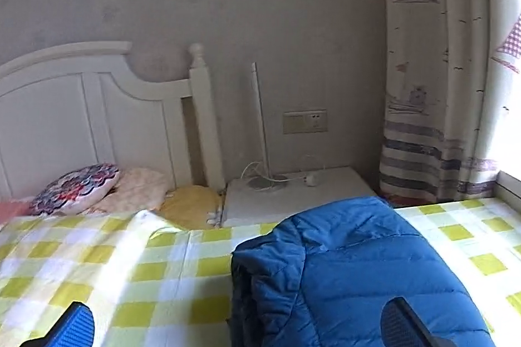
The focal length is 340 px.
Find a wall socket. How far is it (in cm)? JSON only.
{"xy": [296, 122], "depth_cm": 132.1}
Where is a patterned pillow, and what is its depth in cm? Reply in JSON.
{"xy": [76, 190], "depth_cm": 106.9}
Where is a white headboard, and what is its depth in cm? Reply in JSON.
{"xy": [58, 110], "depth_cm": 127.5}
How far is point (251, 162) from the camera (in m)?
1.385
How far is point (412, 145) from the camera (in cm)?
100.2
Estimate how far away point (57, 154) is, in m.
1.349
